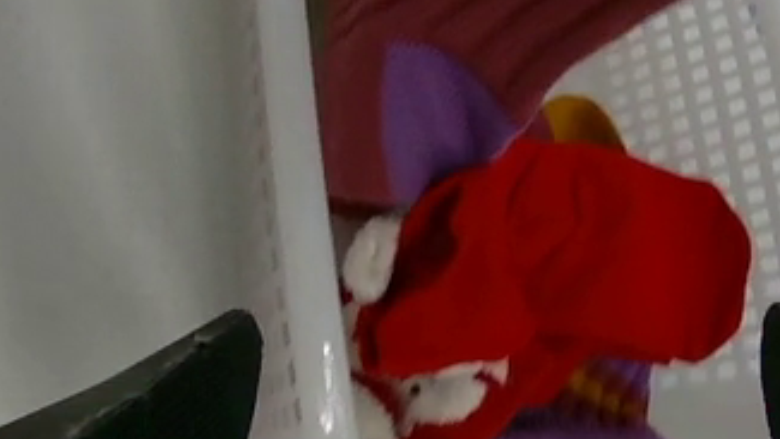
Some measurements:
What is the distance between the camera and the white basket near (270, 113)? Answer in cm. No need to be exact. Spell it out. twenty-three centimetres
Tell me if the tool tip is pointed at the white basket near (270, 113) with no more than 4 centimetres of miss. no
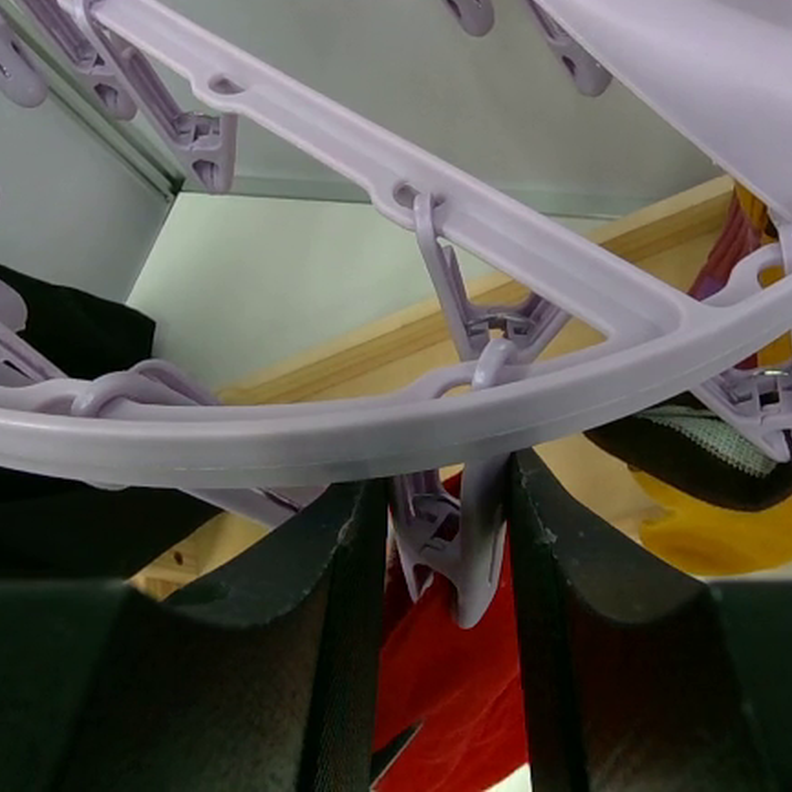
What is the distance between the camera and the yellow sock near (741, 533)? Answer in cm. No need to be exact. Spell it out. thirty-eight centimetres
